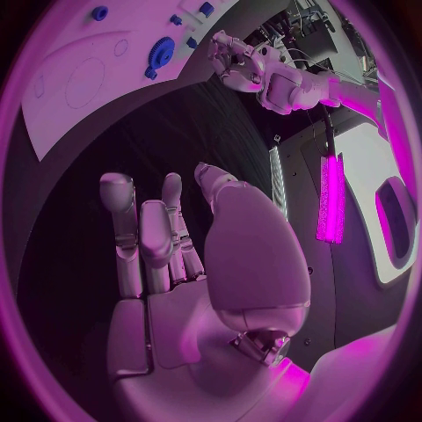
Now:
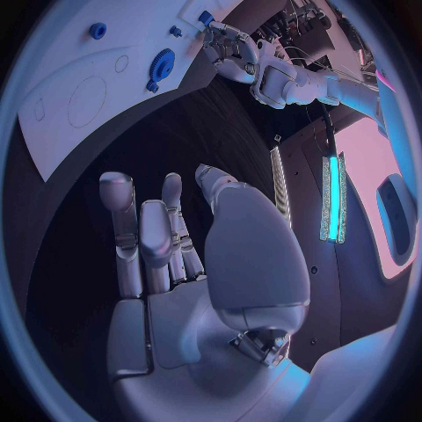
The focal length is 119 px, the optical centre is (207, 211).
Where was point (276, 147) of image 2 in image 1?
[275, 147]
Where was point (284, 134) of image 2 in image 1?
[283, 135]
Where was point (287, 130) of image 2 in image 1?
[287, 131]
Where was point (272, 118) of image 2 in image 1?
[274, 120]
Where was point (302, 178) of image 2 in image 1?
[301, 179]
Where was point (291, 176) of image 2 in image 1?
[289, 177]
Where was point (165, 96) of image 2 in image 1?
[164, 85]
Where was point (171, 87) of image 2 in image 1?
[170, 77]
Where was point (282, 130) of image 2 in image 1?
[282, 130]
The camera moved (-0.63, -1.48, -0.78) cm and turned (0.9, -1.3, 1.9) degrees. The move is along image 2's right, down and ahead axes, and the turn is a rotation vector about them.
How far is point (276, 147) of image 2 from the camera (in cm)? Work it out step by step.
Same point in image 1: (275, 147)
Lens distortion: too large to triangulate
Depth ≈ 256.5 cm
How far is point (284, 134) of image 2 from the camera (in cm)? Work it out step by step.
Same point in image 1: (283, 135)
Lens distortion: too large to triangulate
Depth ≈ 228.2 cm
